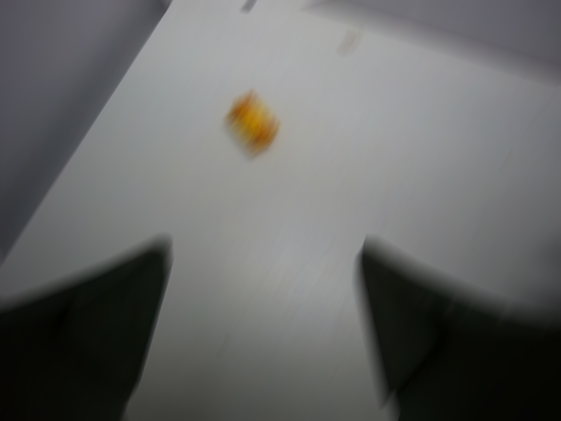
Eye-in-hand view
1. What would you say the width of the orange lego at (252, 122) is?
About 3.4 cm.
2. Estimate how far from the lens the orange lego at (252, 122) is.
About 41.4 cm.
